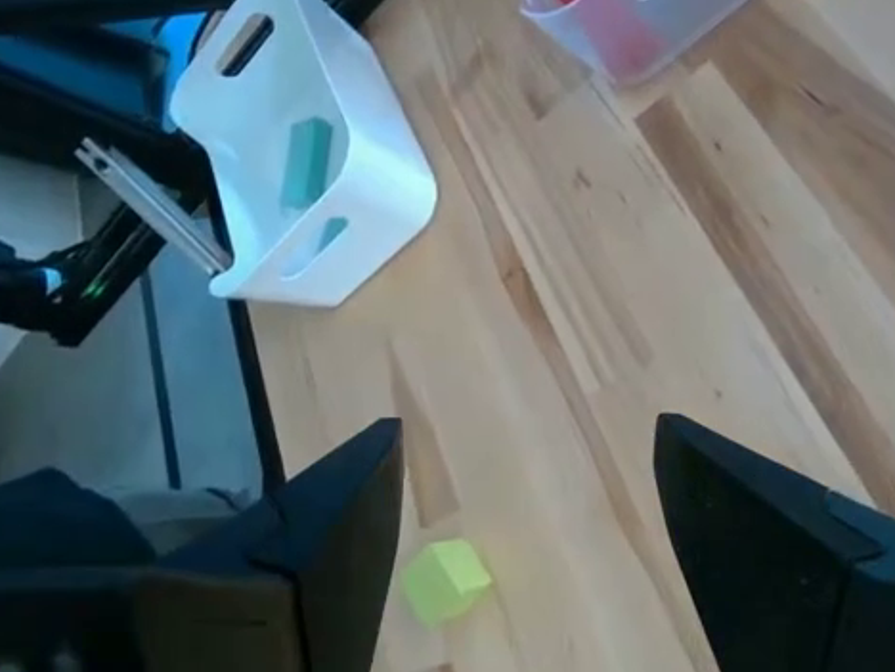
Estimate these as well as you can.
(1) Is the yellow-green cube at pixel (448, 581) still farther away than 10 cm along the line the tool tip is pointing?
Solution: Yes
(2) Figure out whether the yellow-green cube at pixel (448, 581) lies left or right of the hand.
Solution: left
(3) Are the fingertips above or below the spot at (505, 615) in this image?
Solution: Above
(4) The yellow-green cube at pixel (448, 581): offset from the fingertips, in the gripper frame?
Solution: Left by 2.5 cm, down by 16.3 cm and forward by 14.6 cm
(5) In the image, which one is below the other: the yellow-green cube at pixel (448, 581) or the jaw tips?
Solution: The yellow-green cube at pixel (448, 581)
